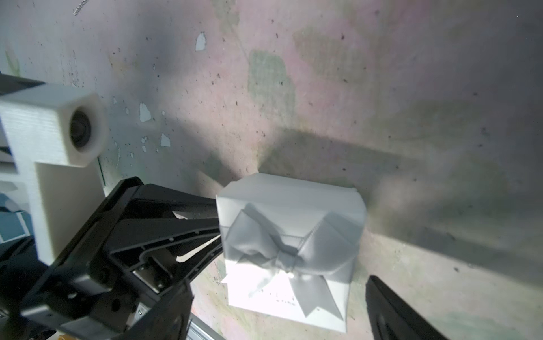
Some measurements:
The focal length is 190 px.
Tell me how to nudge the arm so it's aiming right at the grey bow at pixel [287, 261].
right by 0.6 centimetres, up by 1.1 centimetres
